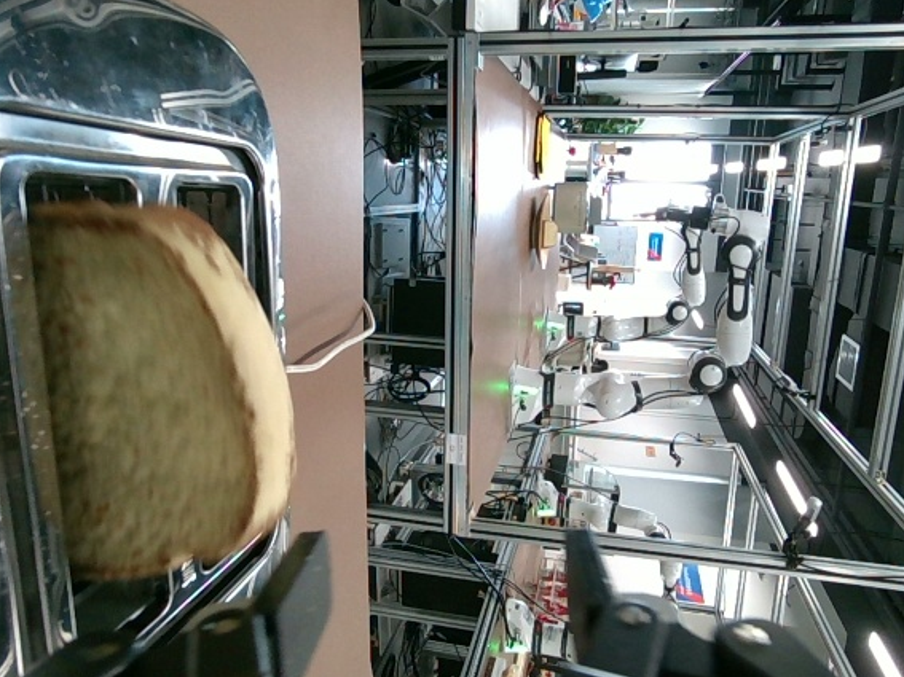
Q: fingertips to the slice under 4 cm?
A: No.
